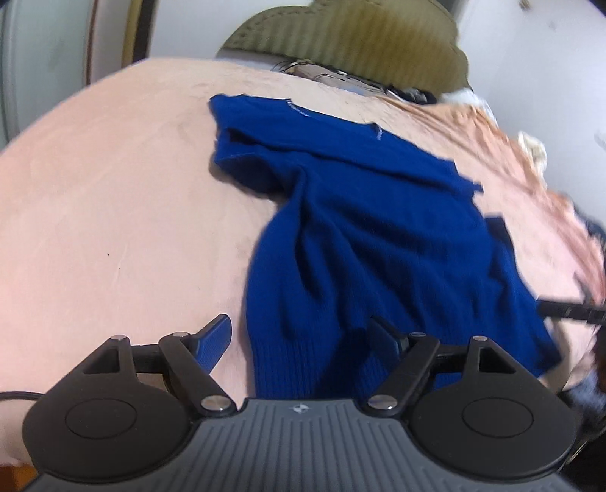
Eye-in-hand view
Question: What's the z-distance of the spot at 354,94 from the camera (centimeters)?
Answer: 82 centimeters, roughly.

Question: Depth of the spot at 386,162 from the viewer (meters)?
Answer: Depth: 0.40 meters.

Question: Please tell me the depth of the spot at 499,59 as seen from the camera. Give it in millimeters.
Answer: The camera is 1594 millimeters from the spot at 499,59.

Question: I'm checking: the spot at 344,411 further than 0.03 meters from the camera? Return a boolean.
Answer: true

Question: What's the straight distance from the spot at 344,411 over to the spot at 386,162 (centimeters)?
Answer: Around 40 centimeters.

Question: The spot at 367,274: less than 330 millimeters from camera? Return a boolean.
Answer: true

